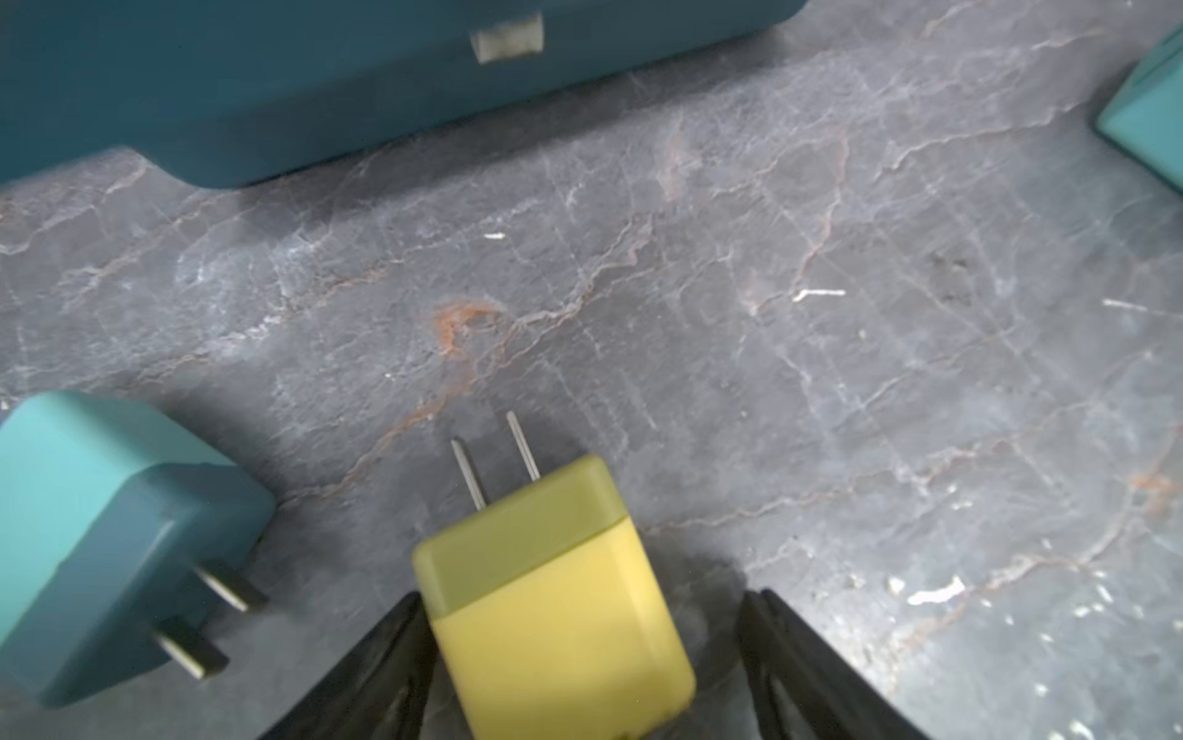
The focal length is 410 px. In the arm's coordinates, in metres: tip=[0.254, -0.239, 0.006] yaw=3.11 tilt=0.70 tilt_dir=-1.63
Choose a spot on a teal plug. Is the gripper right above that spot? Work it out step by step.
Teal plug: at (114, 530)
Going straight down, the gripper lands at: (587, 609)
Error right in the picture: about -0.090 m
Error up in the picture: about 0.019 m
Picture right, in the arm's axes = (cos(yaw), sin(yaw)) = (cos(3.11), sin(3.11)) = (-1.000, 0.032)
Picture up, in the arm's axes = (-sin(yaw), cos(yaw)) = (-0.032, -1.000)
Move = error right * picture right + error up * picture up = -0.090 * (-1.000, 0.032) + 0.019 * (-0.032, -1.000) = (0.089, -0.022) m
New position = tip + move = (0.254, -0.239) + (0.089, -0.022) = (0.343, -0.261) m
Length of the move = sqrt(0.089^2 + (-0.022)^2) = 0.092 m
Lined up (within 0.02 m)? 0.092 >= 0.02, so no
